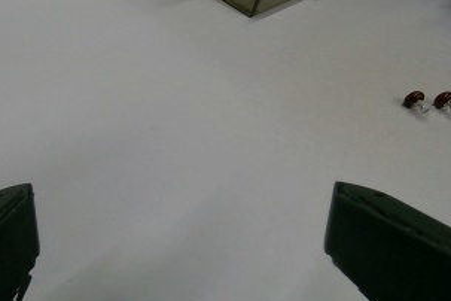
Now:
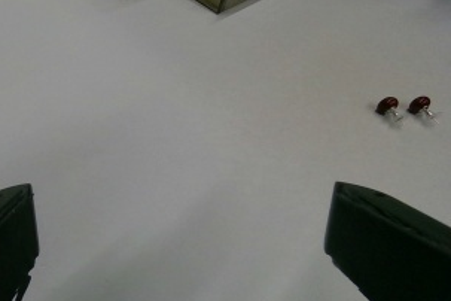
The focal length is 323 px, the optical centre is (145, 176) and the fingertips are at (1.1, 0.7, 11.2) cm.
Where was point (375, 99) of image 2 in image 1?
[402, 94]
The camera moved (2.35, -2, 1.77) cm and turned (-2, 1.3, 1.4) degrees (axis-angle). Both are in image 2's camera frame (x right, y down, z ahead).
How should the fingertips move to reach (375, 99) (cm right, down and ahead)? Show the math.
Match in image 1: (402, 94)
Lens distortion: small
Without the rotation = (402, 94) rotated by (2, -1.3, -1.4) degrees = (390, 77)
Parallax in y = 77 - 99 = -22 px
Pixels from centre = 77 - 176 = -99 px
Depth = (focal length · move down - pixels from centre · move ahead) / parallax = (323 · (-2) - (-99) · 1.77) / (-22) = (-646 - (-175.23)) / (-22) = -470.77 / (-22) = 21.4 cm
Right of the camera ≈ 15.4 cm
Down from the camera ≈ -5.1 cm
Offset = (right, down, depth) - fingertips = (15.4, -5.1, 21.4) - (1.1, 0.7, 11.2) = (14.3, -5.8, 10.2) cm
Between the fingers? no
